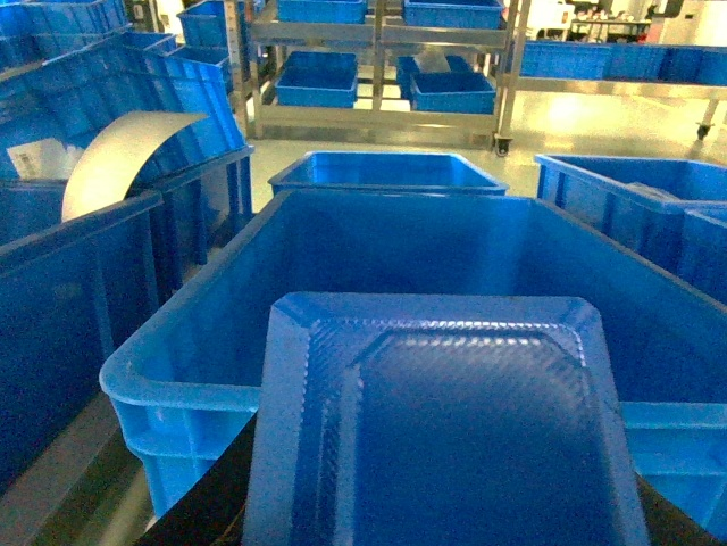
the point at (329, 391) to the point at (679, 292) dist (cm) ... 31.3
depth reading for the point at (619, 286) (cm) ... 36.5
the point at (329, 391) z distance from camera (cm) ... 6.6
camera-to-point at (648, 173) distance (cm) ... 98.3
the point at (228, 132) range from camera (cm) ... 86.0
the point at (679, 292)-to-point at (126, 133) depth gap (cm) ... 21.2
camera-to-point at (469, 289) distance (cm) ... 60.1
